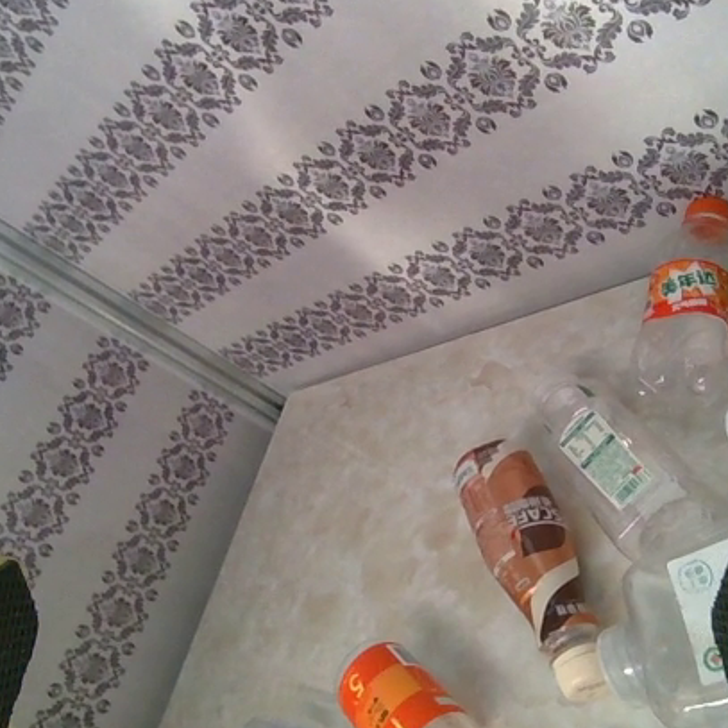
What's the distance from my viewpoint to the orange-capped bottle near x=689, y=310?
0.424 m
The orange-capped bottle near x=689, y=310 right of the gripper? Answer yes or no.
yes
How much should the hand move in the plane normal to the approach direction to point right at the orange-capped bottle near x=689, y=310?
0.193 m right / 0.104 m down
